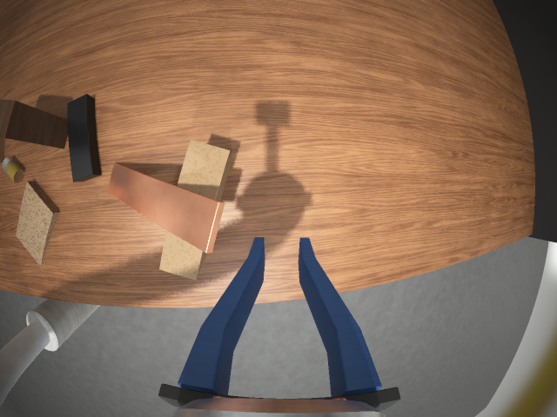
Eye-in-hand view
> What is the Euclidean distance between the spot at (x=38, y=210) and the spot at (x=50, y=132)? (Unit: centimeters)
12.7
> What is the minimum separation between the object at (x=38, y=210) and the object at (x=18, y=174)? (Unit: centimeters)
3.1
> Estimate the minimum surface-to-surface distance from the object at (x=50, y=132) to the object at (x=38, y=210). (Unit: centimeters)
6.3
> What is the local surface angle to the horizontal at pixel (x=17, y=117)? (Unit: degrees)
90
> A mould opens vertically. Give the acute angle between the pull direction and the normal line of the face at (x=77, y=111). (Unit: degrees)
0
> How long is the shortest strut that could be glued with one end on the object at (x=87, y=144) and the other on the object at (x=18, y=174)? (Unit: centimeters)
13.4
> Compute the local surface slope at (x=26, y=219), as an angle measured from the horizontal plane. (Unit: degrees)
9
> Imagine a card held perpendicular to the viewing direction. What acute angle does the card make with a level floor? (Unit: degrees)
11
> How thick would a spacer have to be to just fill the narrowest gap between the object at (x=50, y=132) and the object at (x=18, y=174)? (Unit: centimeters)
4.8
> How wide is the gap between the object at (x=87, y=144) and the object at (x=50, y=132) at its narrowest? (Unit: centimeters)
0.9
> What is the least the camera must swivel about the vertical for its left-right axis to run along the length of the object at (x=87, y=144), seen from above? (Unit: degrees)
78
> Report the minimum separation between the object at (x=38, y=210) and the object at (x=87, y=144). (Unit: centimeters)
6.7
